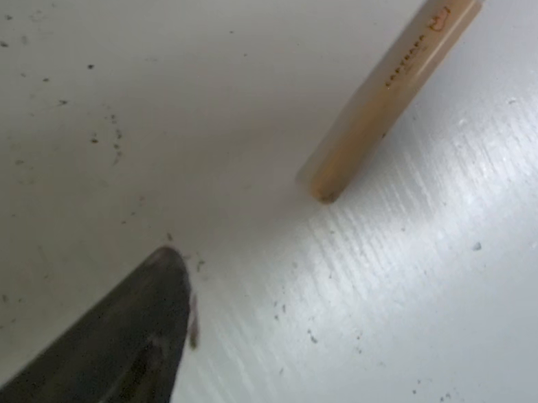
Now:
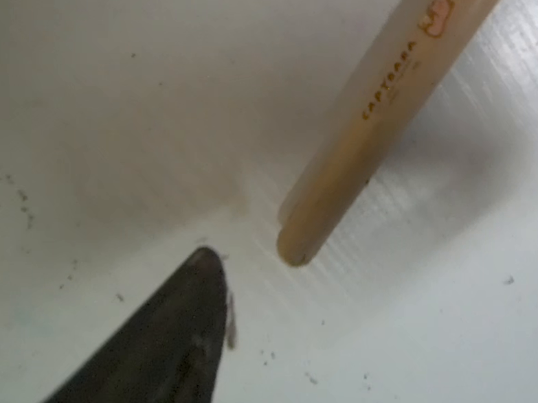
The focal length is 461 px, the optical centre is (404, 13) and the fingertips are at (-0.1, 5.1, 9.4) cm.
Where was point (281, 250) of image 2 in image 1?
[313, 187]
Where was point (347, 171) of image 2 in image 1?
[371, 124]
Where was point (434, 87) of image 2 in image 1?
[434, 68]
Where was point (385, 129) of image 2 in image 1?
[401, 94]
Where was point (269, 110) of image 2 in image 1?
[318, 80]
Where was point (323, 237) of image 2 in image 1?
[349, 177]
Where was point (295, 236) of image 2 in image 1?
[328, 173]
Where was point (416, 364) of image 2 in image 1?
[401, 326]
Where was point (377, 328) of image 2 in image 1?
[373, 283]
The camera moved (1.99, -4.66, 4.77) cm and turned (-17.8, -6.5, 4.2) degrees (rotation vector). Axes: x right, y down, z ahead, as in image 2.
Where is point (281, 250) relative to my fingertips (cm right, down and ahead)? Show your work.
In image 1: (313, 187)
Lens distortion: small
Without the rotation = (313, 187) rotated by (17.8, 6.5, -4.2) degrees = (378, 39)
Disparity in y = 39 - 250 = -211 px
Pixels from centre = 39 - 13 = 26 px
Depth = (focal length * move down - pixels from centre * move ahead) / disparity = (461 * (-4.66) - 26 * 4.77) / (-211) = (-2148.26 - 124.02) / (-211) = -2272.28 / (-211) = 10.8 cm
Right of the camera: about -2.9 cm
Down from the camera: about 5.2 cm
Offset = (right, down, depth) - fingertips = (-2.9, 5.2, 10.8) - (-0.1, 5.1, 9.4) = (-2.8, 0.1, 1.4) cm
Between the fingers? maybe
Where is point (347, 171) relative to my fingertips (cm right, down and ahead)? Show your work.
In image 1: (371, 124)
Lens distortion: small
Without the rotation = (371, 124) rotated by (17.8, 6.5, -4.2) degrees = (427, -21)
Disparity in y = -21 - 171 = -192 px
Pixels from centre = -21 - 13 = -34 px
Depth = (focal length * move down - pixels from centre * move ahead) / disparity = (461 * (-4.66) - (-34) * 4.77) / (-192) = (-2148.26 - (-162.18)) / (-192) = -1986.08 / (-192) = 10.3 cm
Right of the camera: about -1.3 cm
Down from the camera: about 3.4 cm
Offset = (right, down, depth) - fingertips = (-1.3, 3.4, 10.3) - (-0.1, 5.1, 9.4) = (-1.2, -1.7, 0.9) cm
Between the fingers? no
